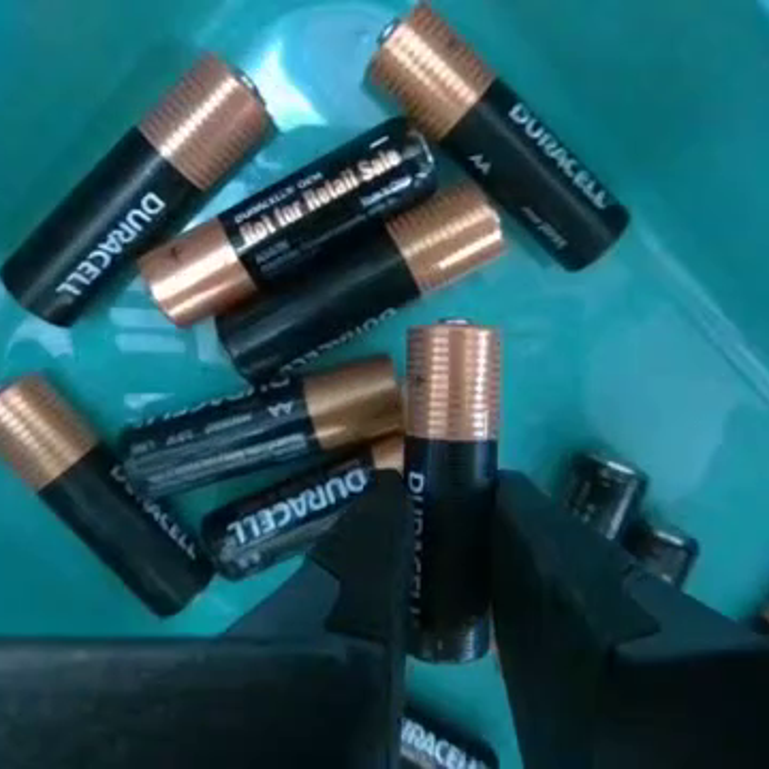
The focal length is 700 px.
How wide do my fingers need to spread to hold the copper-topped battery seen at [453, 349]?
1.3 centimetres

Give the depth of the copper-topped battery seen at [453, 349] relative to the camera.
9.6 centimetres

